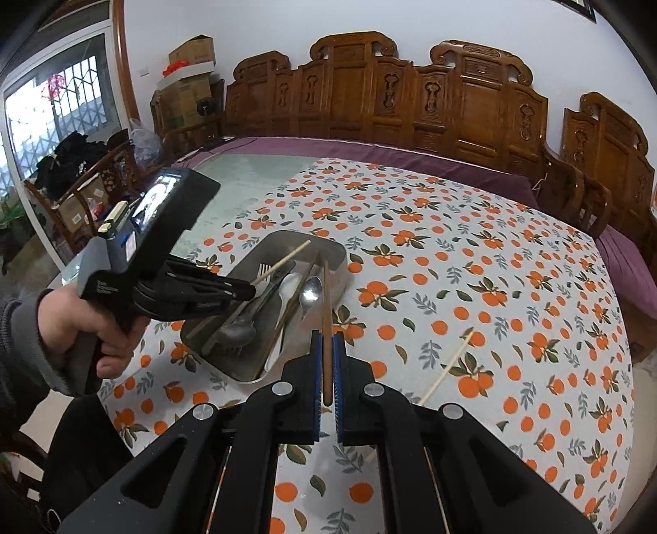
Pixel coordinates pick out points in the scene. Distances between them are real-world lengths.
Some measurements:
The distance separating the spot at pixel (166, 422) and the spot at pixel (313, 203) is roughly 46.6cm.
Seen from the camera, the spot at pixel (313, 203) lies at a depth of 51.2cm.
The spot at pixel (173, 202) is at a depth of 13.5cm.
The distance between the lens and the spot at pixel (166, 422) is 21.1cm.
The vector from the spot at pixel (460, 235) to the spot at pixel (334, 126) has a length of 117.7cm.
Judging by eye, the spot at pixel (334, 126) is 126.3cm from the camera.
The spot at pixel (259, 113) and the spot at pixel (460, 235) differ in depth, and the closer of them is the spot at pixel (460, 235).
